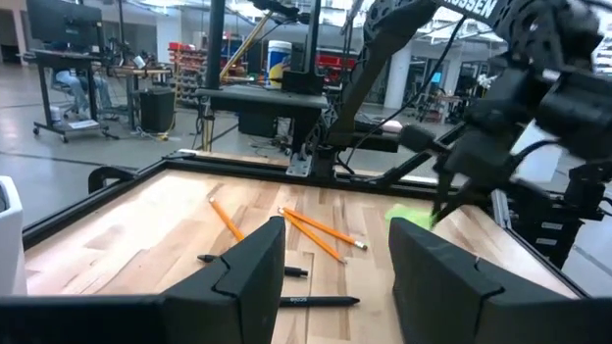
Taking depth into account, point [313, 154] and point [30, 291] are 20.3 inches apart.
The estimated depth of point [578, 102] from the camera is 11.8 inches.
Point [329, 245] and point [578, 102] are 13.8 inches apart.
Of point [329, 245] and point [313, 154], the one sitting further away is point [313, 154].
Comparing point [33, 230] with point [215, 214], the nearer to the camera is point [33, 230].
